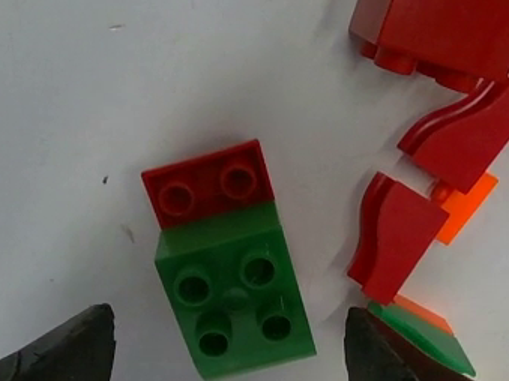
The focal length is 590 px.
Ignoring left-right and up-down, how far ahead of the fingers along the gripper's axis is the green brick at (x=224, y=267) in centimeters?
0.6 cm
